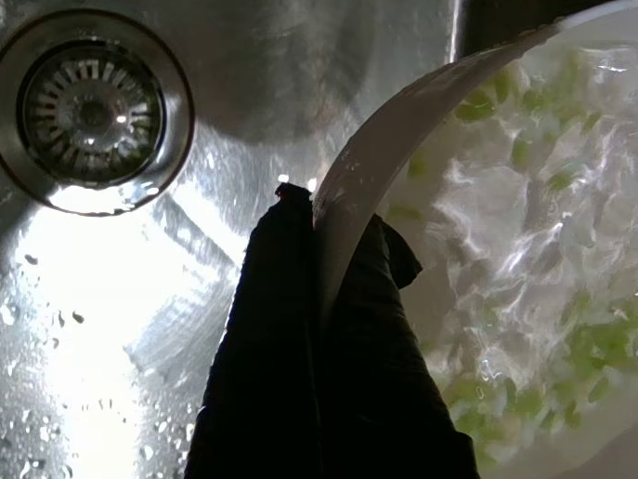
The distance from the camera to the point at (185, 218) is 0.375 m.
The real-world distance between the point at (196, 52) and the point at (170, 467) is approximately 0.279 m.
Taking depth into account, the point at (344, 83) and the point at (185, 218) are 0.130 m apart.
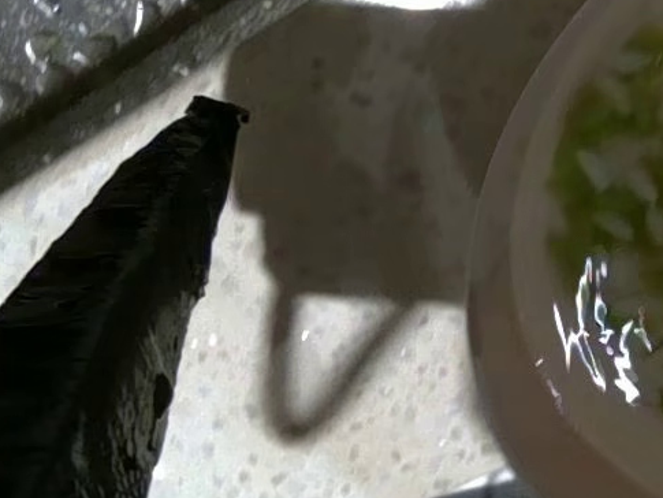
The distance from the camera to the point at (533, 6) is 0.138 m.
The real-world distance between the point at (533, 6) and the point at (403, 71) is approximately 0.023 m.
Taking depth into account, the point at (254, 158) and the point at (362, 129) are 0.020 m apart.
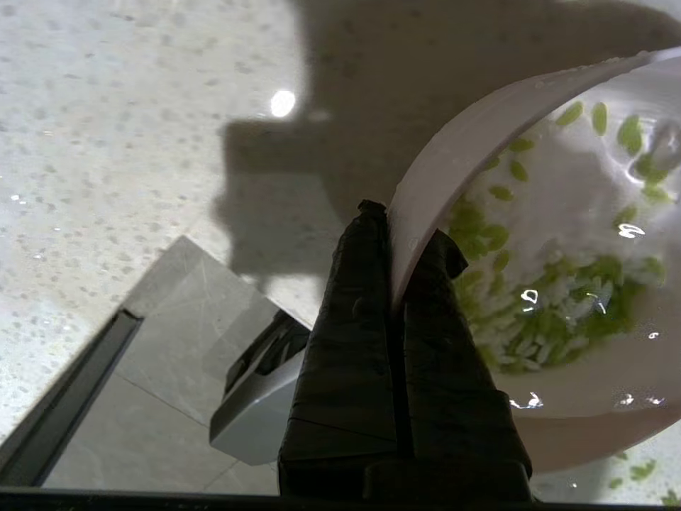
The distance from the camera to the bowl at pixel (552, 305) is 0.164 m.
The real-world distance between the point at (85, 140) and the bowl at pixel (552, 305) is approximately 0.163 m.
Taking depth into account, the point at (151, 261) and the point at (657, 42) are 0.178 m apart.
